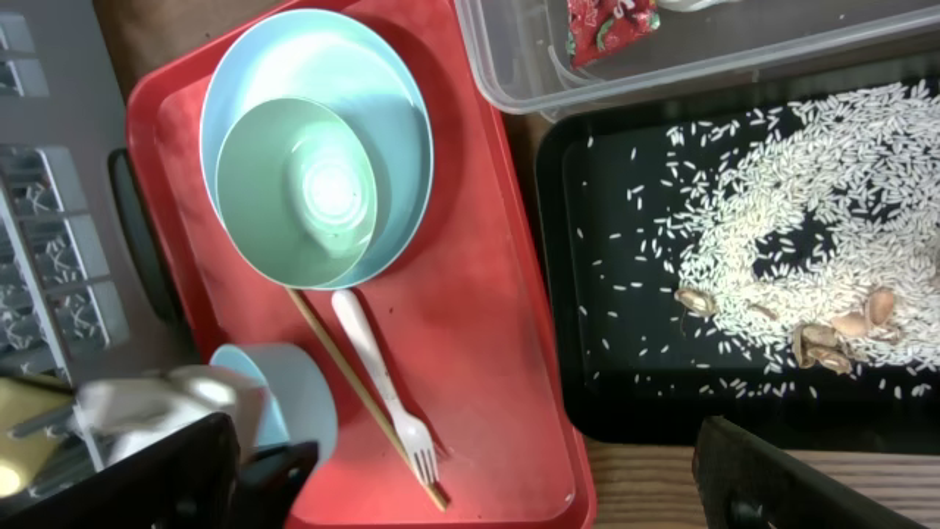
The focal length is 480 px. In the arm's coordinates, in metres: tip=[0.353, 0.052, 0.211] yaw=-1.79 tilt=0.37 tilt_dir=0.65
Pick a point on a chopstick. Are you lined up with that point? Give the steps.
Chopstick: pixel (315, 324)
Spot straight below the gripper: (566, 259)
Error right in the picture ≈ -0.188 m
Error up in the picture ≈ -0.062 m
Picture right, in the arm's axes = (cos(yaw), sin(yaw)) = (cos(-1.79), sin(-1.79)) = (-0.217, -0.976)
Picture up, in the arm's axes = (-sin(yaw), cos(yaw)) = (0.976, -0.217)
Move = error right × picture right + error up × picture up = -0.188 × (-0.217, -0.976) + (-0.062) × (0.976, -0.217) = (-0.020, 0.197) m
New position = tip + move = (0.353, 0.052) + (-0.020, 0.197) = (0.333, 0.249) m
Length of the move = √((-0.020)² + 0.197²) = 0.198 m
Lined up (within 0.02 m)? 0.198 ≥ 0.02, so no
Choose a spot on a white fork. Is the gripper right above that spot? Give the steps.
White fork: pixel (409, 426)
Spot straight below the gripper: (566, 259)
Error right in the picture ≈ -0.111 m
Error up in the picture ≈ -0.135 m
Picture right, in the arm's axes = (cos(yaw), sin(yaw)) = (cos(-1.79), sin(-1.79)) = (-0.217, -0.976)
Picture up, in the arm's axes = (-sin(yaw), cos(yaw)) = (0.976, -0.217)
Move = error right × picture right + error up × picture up = -0.111 × (-0.217, -0.976) + (-0.135) × (0.976, -0.217) = (-0.108, 0.138) m
New position = tip + move = (0.353, 0.052) + (-0.108, 0.138) = (0.245, 0.190) m
Length of the move = √((-0.108)² + 0.138²) = 0.175 m
Lined up (within 0.02 m)? 0.175 ≥ 0.02, so no
